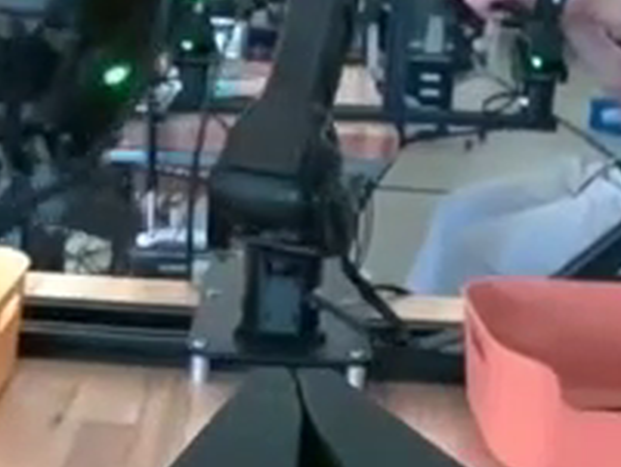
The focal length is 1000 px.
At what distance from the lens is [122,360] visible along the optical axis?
696 millimetres

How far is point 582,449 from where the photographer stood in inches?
22.04

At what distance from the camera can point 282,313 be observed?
0.69m

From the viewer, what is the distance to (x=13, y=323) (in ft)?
2.04

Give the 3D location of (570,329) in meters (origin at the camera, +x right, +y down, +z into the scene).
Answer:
(0.167, 0.063, 0.672)

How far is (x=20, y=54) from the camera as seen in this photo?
45.0cm

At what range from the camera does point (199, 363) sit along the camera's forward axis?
682 mm

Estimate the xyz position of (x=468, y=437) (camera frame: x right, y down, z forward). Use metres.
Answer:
(0.094, 0.125, 0.621)

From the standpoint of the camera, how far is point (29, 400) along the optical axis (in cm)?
62.8

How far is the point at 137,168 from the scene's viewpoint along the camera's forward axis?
180.6cm

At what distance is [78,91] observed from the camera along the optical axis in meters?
0.47

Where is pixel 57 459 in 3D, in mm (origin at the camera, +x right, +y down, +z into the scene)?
(-145, 128, 558)
